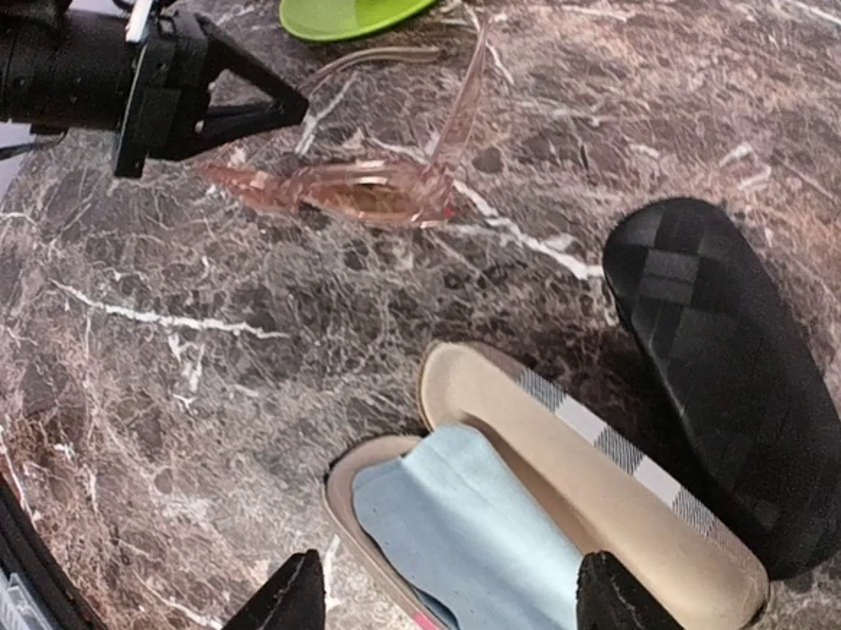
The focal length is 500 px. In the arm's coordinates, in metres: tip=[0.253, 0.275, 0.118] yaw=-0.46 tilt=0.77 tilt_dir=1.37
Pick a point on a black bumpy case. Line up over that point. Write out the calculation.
Black bumpy case: pixel (708, 318)
Where the gripper would land: (510, 528)
Gap right in the picture ~ 0.079 m
Gap up in the picture ~ 0.073 m
Picture right, in the arm's axes = (cos(yaw), sin(yaw)) = (cos(-0.46), sin(-0.46)) = (0.896, -0.444)
Picture up, in the arm's axes = (-sin(yaw), cos(yaw)) = (0.444, 0.896)
Move = gap right * picture right + gap up * picture up = 0.079 * (0.896, -0.444) + 0.073 * (0.444, 0.896) = (0.103, 0.030) m
Target = tip + move = (0.253, 0.275) + (0.103, 0.030) = (0.356, 0.305) m
Length of the move = sqrt(0.103**2 + 0.030**2) = 0.107 m
Already lined up (within 0.02 m)? 0.107 >= 0.02, so no
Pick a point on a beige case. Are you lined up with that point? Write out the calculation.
Beige case: pixel (609, 496)
Where the gripper would land: (510, 528)
Gap right in the picture ~ 0.037 m
Gap up in the picture ~ 0.013 m
Picture right, in the arm's axes = (cos(yaw), sin(yaw)) = (cos(-0.46), sin(-0.46)) = (0.896, -0.444)
Picture up, in the arm's axes = (-sin(yaw), cos(yaw)) = (0.444, 0.896)
Move = gap right * picture right + gap up * picture up = 0.037 * (0.896, -0.444) + 0.013 * (0.444, 0.896) = (0.039, -0.005) m
Target = tip + move = (0.253, 0.275) + (0.039, -0.005) = (0.292, 0.270) m
Length of the move = sqrt(0.039**2 + (-0.005)**2) = 0.039 m
Lined up (within 0.02 m)? 0.039 >= 0.02, so no
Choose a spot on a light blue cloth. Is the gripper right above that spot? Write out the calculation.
Light blue cloth: pixel (448, 513)
Where the gripper would land: (510, 528)
Gap right in the picture ~ -0.024 m
Gap up in the picture ~ 0.006 m
Picture right, in the arm's axes = (cos(yaw), sin(yaw)) = (cos(-0.46), sin(-0.46)) = (0.896, -0.444)
Picture up, in the arm's axes = (-sin(yaw), cos(yaw)) = (0.444, 0.896)
Move = gap right * picture right + gap up * picture up = -0.024 * (0.896, -0.444) + 0.006 * (0.444, 0.896) = (-0.019, 0.016) m
Target = tip + move = (0.253, 0.275) + (-0.019, 0.016) = (0.234, 0.291) m
Length of the move = sqrt((-0.019)**2 + 0.016**2) = 0.025 m
Lined up (within 0.02 m)? 0.025 >= 0.02, so no
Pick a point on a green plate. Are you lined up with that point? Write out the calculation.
Green plate: pixel (320, 12)
Where the gripper would land: (510, 528)
Gap right in the picture ~ -0.126 m
Gap up in the picture ~ 0.343 m
Picture right, in the arm's axes = (cos(yaw), sin(yaw)) = (cos(-0.46), sin(-0.46)) = (0.896, -0.444)
Picture up, in the arm's axes = (-sin(yaw), cos(yaw)) = (0.444, 0.896)
Move = gap right * picture right + gap up * picture up = -0.126 * (0.896, -0.444) + 0.343 * (0.444, 0.896) = (0.039, 0.363) m
Target = tip + move = (0.253, 0.275) + (0.039, 0.363) = (0.292, 0.638) m
Length of the move = sqrt(0.039**2 + 0.363**2) = 0.365 m
Lined up (within 0.02 m)? 0.365 >= 0.02, so no
